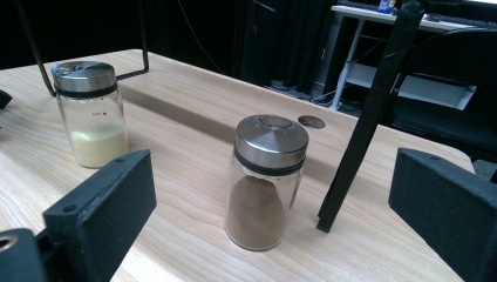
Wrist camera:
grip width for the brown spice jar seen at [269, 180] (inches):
2.2
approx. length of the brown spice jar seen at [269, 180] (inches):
4.6
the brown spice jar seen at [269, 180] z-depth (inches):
7.2
